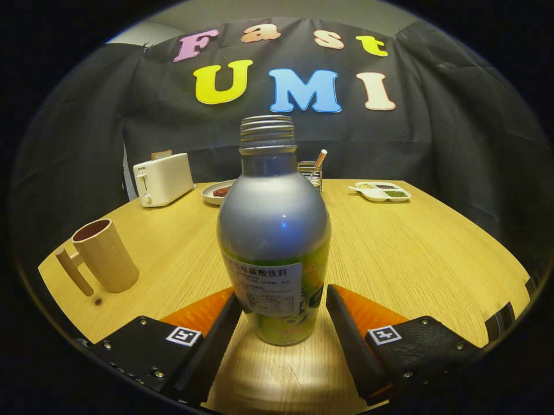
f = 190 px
(1) Identify whichever of the bottle and the point at (382,96) lies farther from the camera.
Solution: The point at (382,96)
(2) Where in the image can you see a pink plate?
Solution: No pink plate in view
(3) Where in the image do you see a toaster, and how far from the camera (in metres)?
Solution: (163,178), 0.516 m
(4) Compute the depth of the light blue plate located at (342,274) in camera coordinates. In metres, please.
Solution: Not in this picture
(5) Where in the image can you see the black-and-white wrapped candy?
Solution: Black-and-white wrapped candy not found
(6) Give the pixel coordinates of a plate.
Solution: (209,197)
(7) depth of the point at (281,201)
In metres, please.
Solution: 0.087 m
